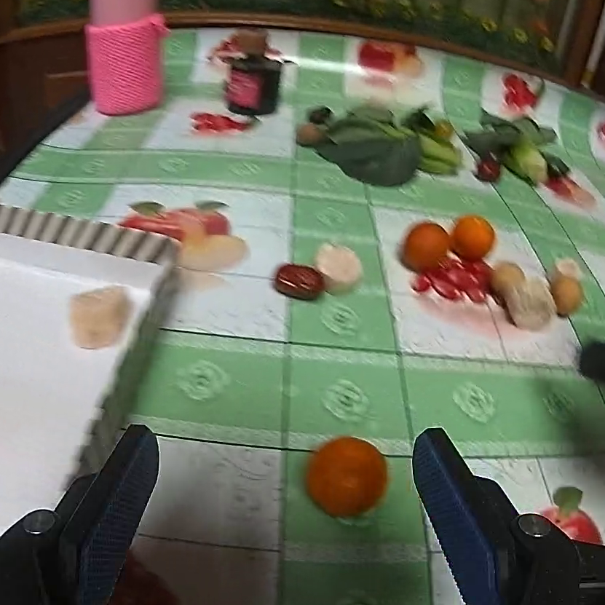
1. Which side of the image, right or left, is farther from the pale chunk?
right
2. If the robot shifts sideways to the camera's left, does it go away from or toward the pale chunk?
toward
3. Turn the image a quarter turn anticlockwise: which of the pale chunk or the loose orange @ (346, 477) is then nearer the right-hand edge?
the loose orange
